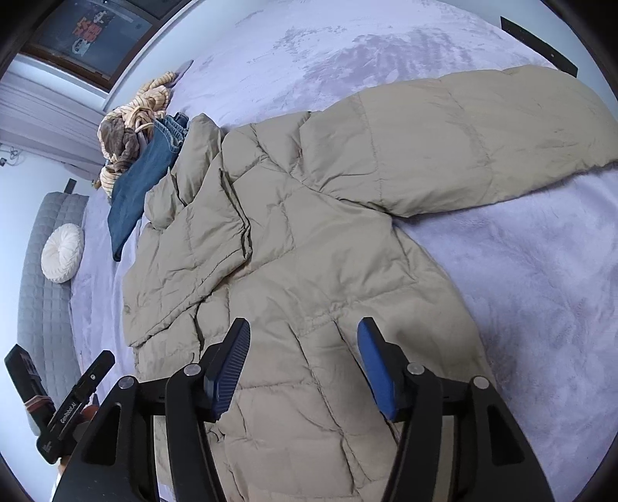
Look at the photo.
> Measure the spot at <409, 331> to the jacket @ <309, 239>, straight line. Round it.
11 cm
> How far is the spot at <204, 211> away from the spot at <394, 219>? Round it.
23 cm
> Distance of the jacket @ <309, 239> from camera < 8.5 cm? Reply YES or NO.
NO
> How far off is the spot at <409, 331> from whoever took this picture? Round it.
15 cm
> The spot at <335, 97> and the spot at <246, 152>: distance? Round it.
14 cm
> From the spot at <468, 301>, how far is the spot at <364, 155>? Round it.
15 cm
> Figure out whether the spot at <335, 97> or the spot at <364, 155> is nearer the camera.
the spot at <364, 155>
